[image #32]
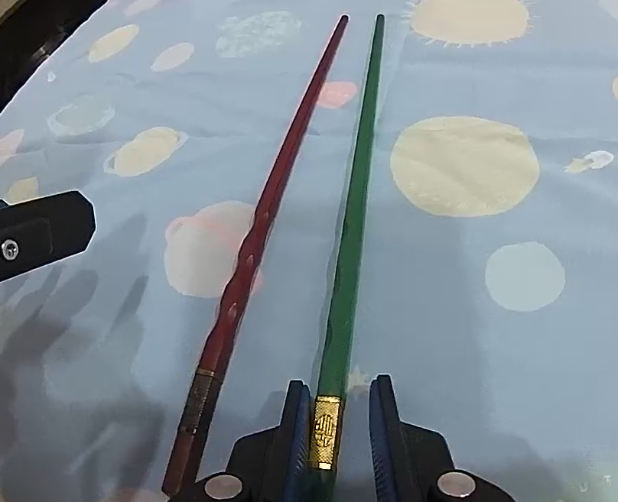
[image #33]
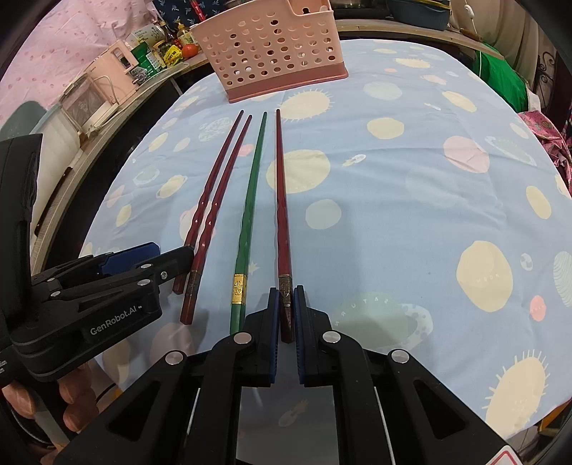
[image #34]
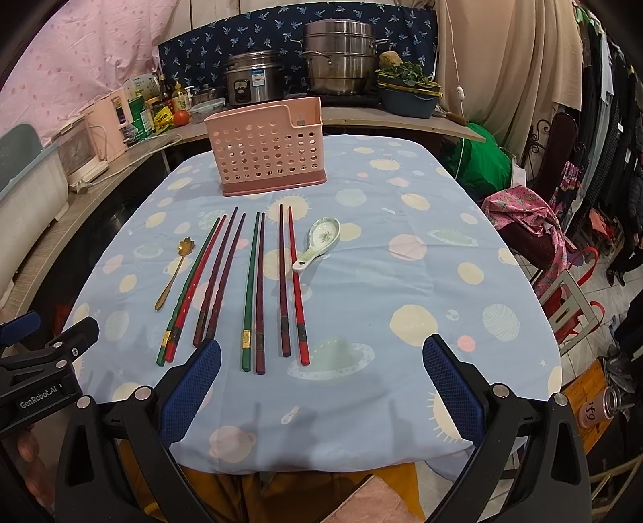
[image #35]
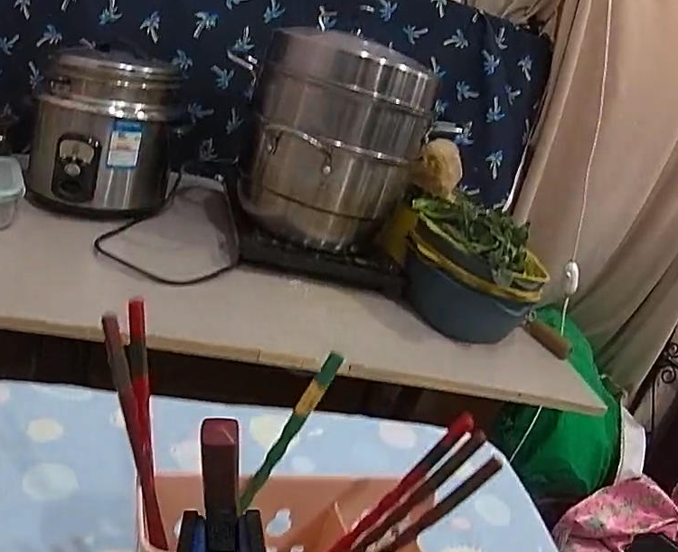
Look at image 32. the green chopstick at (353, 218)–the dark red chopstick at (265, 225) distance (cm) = 3.2
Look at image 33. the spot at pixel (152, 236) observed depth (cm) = 19.2
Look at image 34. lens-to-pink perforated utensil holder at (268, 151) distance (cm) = 35.5
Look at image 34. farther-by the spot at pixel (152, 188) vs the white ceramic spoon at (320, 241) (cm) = 40.2
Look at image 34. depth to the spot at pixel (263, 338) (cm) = 22.0
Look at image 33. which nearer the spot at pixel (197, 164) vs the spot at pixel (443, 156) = spot at pixel (443, 156)
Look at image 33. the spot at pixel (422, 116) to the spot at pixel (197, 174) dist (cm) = 24.1
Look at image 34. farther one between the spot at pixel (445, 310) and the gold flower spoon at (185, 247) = gold flower spoon at (185, 247)
